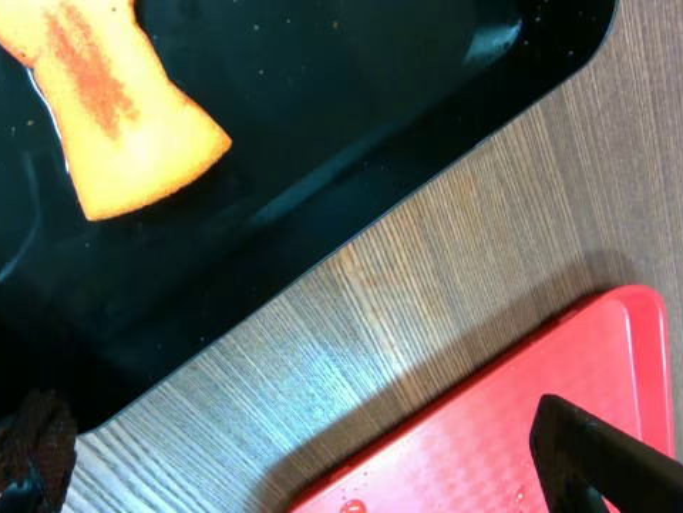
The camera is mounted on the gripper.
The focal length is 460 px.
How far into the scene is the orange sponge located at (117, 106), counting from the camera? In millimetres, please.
135mm
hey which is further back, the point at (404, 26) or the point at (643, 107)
The point at (643, 107)
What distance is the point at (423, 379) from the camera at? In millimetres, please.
272mm
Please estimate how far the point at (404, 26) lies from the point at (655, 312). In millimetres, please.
256mm
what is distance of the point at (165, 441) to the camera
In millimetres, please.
218mm
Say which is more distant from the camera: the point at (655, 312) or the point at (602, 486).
The point at (655, 312)
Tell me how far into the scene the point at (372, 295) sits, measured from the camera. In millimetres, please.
237mm
